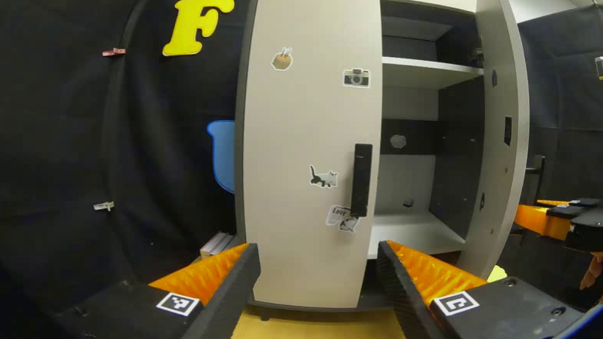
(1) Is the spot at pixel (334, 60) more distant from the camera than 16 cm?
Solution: yes
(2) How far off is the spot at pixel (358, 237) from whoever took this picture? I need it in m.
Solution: Somewhere near 0.477 m.
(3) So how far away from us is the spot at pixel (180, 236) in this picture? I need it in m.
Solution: Approximately 0.961 m.
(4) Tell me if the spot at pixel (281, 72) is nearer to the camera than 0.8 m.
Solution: yes
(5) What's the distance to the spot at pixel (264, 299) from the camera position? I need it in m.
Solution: Looks like 0.546 m.
